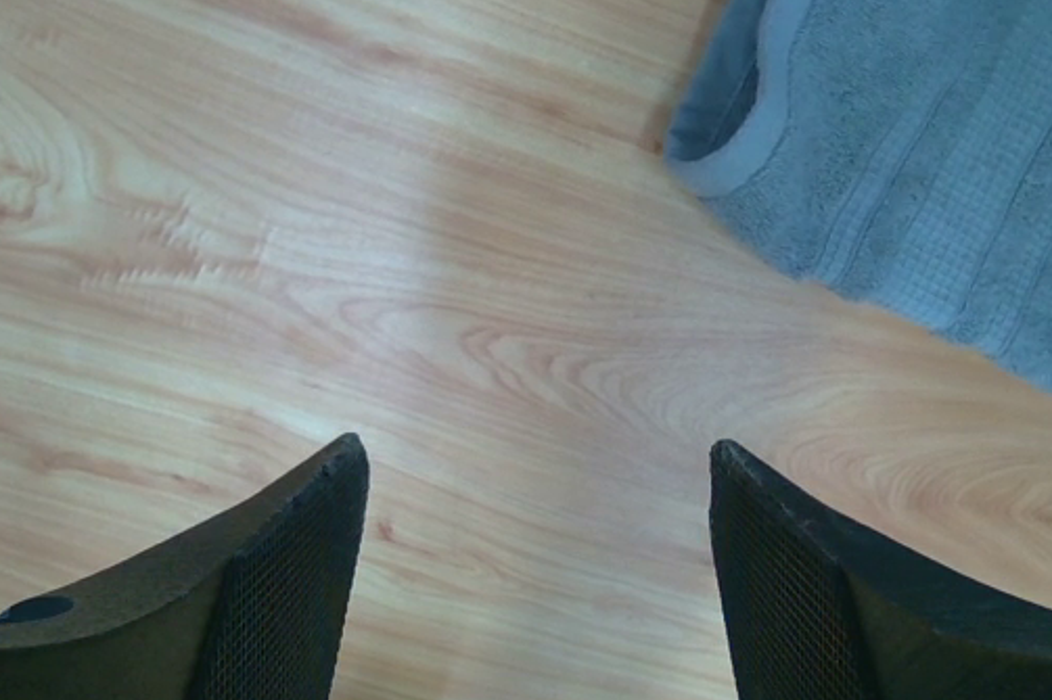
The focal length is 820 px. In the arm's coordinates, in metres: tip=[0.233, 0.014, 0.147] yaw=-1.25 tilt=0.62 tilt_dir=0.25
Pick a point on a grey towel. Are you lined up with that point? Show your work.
Grey towel: pixel (940, 111)
Where the gripper would land, going straight down: (521, 312)
Error right in the picture ~ 0.138 m
Error up in the picture ~ 0.069 m
Picture right, in the arm's axes = (cos(yaw), sin(yaw)) = (cos(-1.25), sin(-1.25)) = (0.315, -0.949)
Picture up, in the arm's axes = (-sin(yaw), cos(yaw)) = (0.949, 0.315)
Move = error right * picture right + error up * picture up = 0.138 * (0.315, -0.949) + 0.069 * (0.949, 0.315) = (0.109, -0.109) m
Target = tip + move = (0.233, 0.014) + (0.109, -0.109) = (0.342, -0.095) m
Distance to move = sqrt(0.109**2 + (-0.109)**2) = 0.154 m
Lined up (within 0.02 m)? 0.154 >= 0.02, so no
